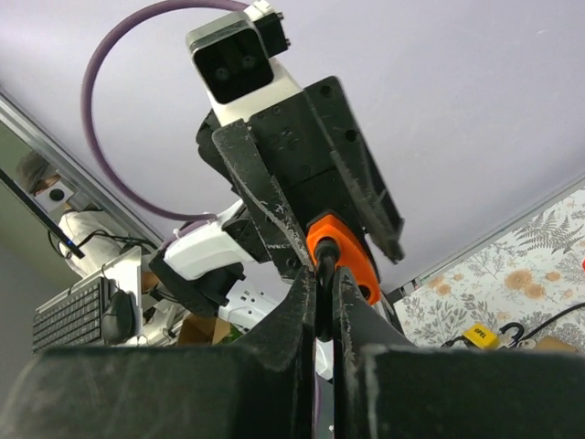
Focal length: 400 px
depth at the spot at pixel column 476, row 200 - 32.3 inches
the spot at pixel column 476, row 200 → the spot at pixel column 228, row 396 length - 34.9 inches
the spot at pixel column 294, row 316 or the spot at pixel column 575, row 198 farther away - the spot at pixel column 575, row 198
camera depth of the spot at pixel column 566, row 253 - 24.6 inches
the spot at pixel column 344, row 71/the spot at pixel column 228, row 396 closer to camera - the spot at pixel column 228, row 396
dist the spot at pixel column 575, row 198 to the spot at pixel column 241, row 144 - 28.7 inches
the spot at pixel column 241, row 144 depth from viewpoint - 9.1 inches
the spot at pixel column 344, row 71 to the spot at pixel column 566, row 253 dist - 19.6 inches
